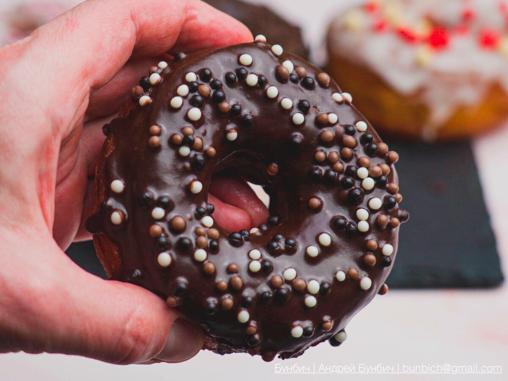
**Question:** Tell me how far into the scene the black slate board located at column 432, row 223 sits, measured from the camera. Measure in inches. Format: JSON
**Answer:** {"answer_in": 16.3}

